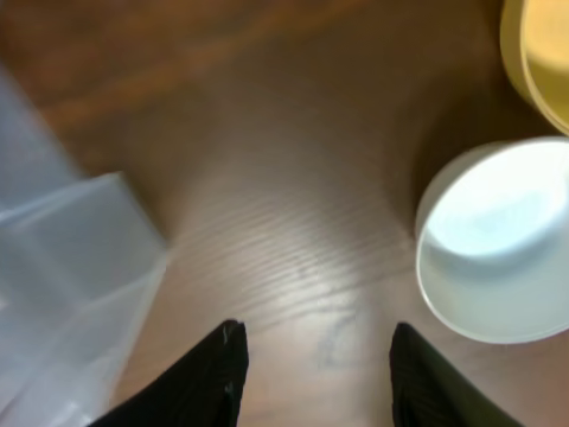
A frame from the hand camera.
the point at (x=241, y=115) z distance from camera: 22.2 cm.
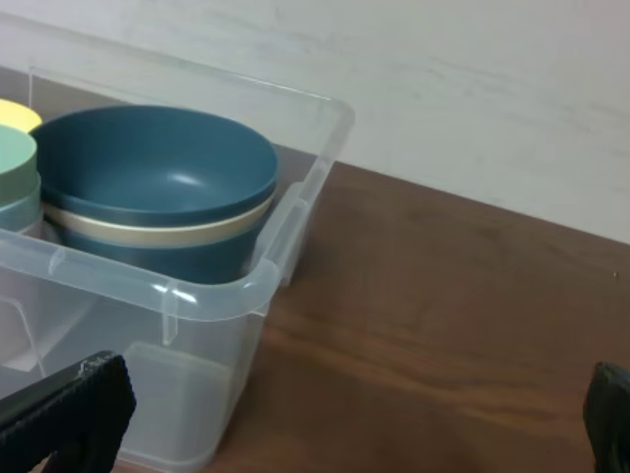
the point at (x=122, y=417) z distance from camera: 9.7 cm.
